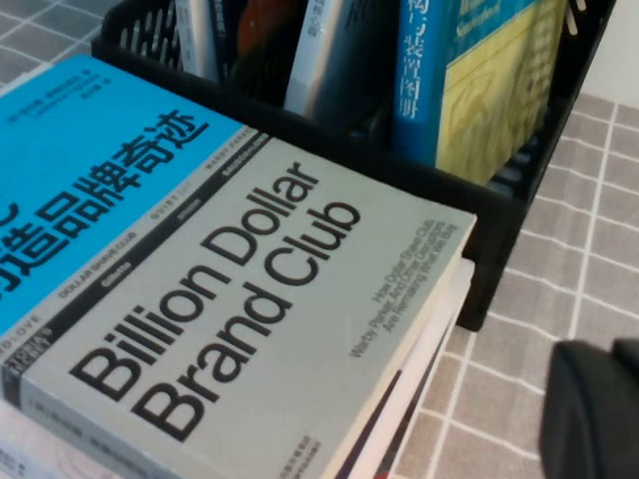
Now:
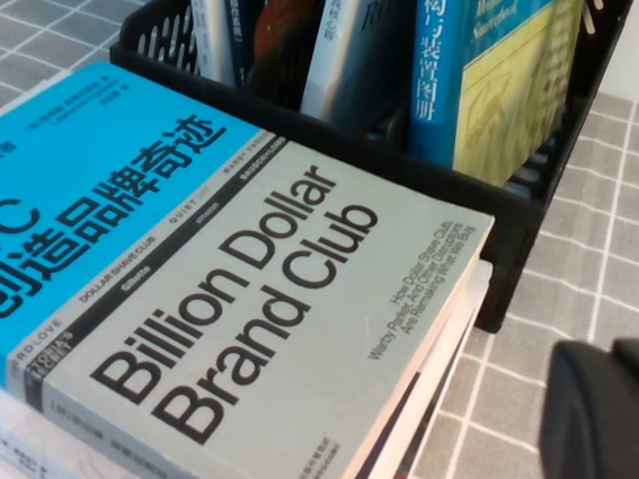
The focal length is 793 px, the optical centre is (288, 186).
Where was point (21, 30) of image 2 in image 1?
[2, 23]
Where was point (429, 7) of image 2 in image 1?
[413, 5]
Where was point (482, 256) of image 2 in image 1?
[464, 254]
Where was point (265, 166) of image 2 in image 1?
[248, 162]
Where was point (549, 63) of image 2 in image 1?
[531, 63]
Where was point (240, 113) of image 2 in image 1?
[223, 109]
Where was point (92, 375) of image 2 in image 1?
[71, 372]
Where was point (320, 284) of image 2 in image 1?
[302, 281]
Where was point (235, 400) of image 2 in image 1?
[216, 398]
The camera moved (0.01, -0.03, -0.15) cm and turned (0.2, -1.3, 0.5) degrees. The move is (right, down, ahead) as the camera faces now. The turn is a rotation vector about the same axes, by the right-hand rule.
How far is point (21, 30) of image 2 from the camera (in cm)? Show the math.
Same point in image 1: (2, 23)
Lens distortion: small
With the camera's turn undone = (2, 23) rotated by (-0.2, 1.3, -0.5) degrees = (21, 30)
Parallax in x = 21 - 21 = 0 px, too small to triangulate
Estimated depth ≈ 62.0 cm
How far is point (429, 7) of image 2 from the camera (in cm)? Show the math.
Same point in image 1: (413, 5)
Lens distortion: small
With the camera's turn undone = (413, 5) rotated by (-0.2, 1.3, -0.5) degrees = (430, 6)
Parallax in x = 430 - 429 = 1 px, too small to triangulate
Estimated depth ≈ 37.6 cm
